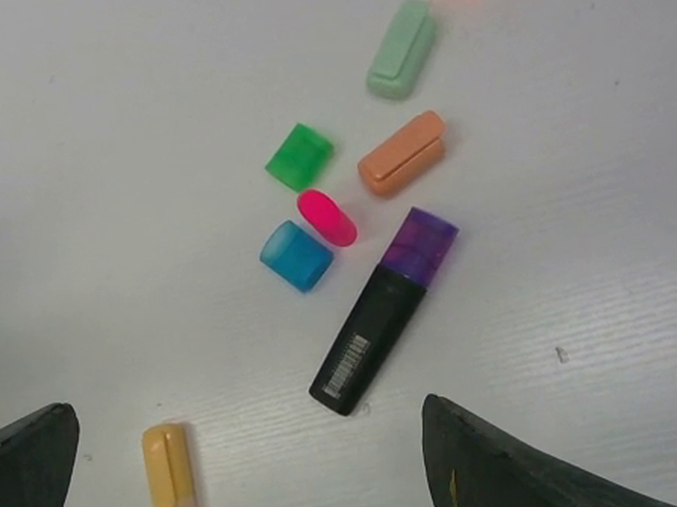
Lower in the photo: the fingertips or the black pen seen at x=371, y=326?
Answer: the fingertips
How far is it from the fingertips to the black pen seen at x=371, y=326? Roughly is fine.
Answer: 6 inches
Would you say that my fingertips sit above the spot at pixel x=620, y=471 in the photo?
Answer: yes
